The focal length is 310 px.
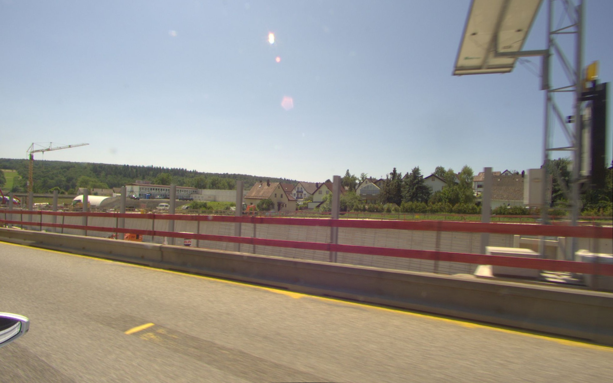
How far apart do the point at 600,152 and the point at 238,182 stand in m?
12.4

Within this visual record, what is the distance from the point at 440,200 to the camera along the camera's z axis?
6184cm

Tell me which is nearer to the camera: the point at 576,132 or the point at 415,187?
the point at 576,132

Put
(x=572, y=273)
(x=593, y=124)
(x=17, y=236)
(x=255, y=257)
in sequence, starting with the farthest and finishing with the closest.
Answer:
(x=255, y=257) → (x=572, y=273) → (x=17, y=236) → (x=593, y=124)

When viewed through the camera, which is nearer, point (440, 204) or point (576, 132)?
point (576, 132)

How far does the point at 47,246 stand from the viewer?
10593 millimetres

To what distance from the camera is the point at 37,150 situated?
11174mm

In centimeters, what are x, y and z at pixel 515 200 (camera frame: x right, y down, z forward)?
(3470, 53, 5225)

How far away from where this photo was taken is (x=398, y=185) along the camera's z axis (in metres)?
76.4

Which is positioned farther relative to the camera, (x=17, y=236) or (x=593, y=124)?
(x=17, y=236)

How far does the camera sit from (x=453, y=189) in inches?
2462

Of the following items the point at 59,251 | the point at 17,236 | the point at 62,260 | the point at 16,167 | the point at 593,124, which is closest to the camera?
the point at 593,124

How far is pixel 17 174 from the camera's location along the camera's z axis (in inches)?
446

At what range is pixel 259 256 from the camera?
4047cm

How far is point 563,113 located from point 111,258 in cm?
1069

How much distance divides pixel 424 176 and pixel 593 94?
7095cm

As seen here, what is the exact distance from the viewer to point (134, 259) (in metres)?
7.83

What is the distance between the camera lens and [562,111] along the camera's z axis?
5422mm

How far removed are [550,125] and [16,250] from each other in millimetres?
14350

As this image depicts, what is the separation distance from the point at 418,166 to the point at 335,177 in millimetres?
64953

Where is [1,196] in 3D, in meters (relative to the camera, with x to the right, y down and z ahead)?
(-10.60, -0.02, 10.89)

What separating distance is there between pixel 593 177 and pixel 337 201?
759 centimetres

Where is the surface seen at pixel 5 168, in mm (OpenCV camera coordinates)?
(-10642, -974, 11078)
